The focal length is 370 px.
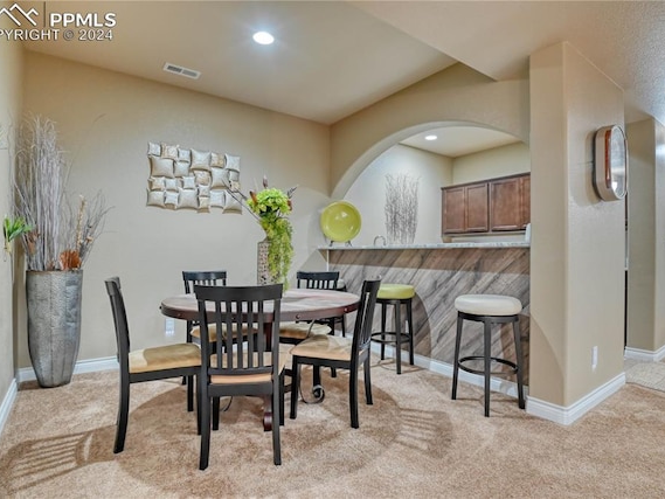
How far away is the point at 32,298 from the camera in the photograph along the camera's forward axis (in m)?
2.81

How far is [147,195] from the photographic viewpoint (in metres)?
3.59

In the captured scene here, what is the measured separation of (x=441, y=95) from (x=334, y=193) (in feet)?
6.04

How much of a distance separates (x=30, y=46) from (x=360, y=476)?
3.91 meters

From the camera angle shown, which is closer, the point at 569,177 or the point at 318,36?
the point at 569,177

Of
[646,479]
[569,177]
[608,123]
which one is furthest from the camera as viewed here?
[608,123]

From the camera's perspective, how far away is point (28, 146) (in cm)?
307

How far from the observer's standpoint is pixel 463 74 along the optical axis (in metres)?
3.11

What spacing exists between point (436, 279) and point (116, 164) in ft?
10.1

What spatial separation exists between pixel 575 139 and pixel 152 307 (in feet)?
12.2

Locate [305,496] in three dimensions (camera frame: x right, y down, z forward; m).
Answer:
(-0.11, 1.03, 1.55)

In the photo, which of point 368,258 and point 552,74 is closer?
point 552,74

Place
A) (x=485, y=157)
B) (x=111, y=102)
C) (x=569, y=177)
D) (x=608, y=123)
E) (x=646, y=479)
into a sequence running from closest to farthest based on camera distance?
(x=646, y=479) < (x=569, y=177) < (x=608, y=123) < (x=111, y=102) < (x=485, y=157)

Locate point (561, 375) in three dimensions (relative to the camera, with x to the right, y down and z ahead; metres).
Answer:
(1.41, 0.78, 2.24)

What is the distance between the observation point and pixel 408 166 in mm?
5946

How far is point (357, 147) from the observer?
14.3 feet

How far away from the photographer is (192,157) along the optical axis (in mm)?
3798

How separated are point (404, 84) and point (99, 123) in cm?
283

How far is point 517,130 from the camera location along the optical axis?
9.01 ft

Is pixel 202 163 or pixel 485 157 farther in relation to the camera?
pixel 485 157

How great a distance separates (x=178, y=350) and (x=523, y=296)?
2281 millimetres

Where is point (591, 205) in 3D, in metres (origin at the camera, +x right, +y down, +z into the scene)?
(1.76, -0.30, 2.46)

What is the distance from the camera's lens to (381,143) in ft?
13.3
